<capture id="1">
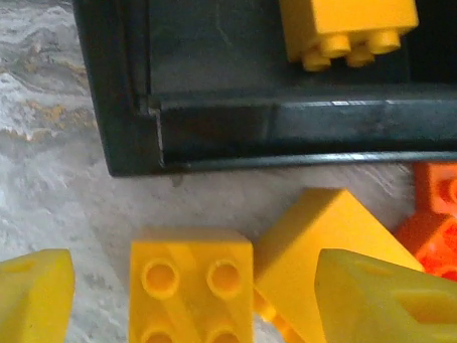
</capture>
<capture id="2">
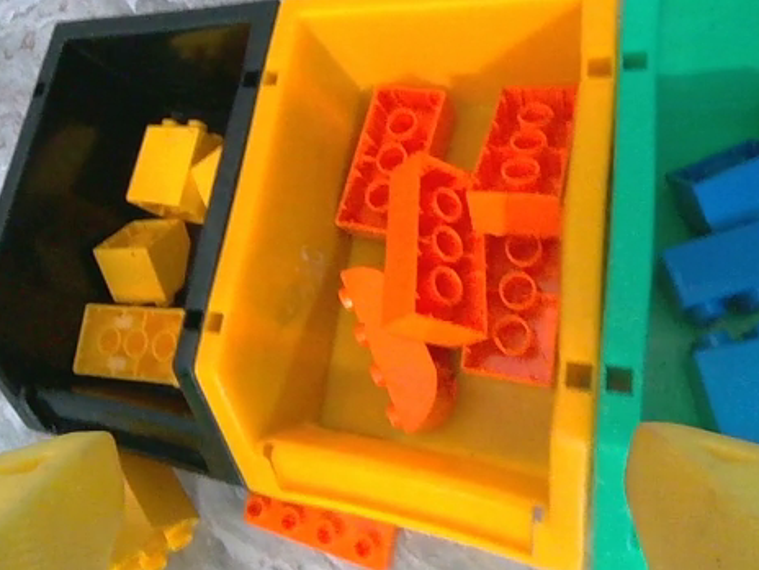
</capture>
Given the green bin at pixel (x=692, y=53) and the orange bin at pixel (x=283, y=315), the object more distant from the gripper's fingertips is the green bin.
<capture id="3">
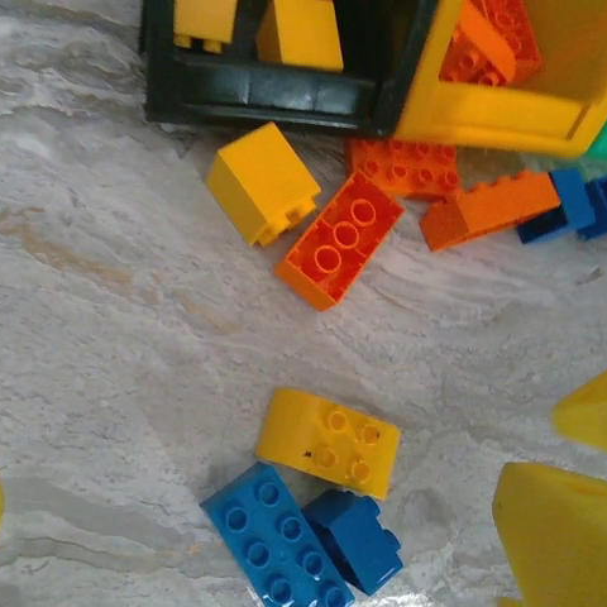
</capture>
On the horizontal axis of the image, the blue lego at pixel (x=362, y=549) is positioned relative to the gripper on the right.
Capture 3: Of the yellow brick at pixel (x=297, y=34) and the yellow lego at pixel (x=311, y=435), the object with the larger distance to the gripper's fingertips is the yellow brick.
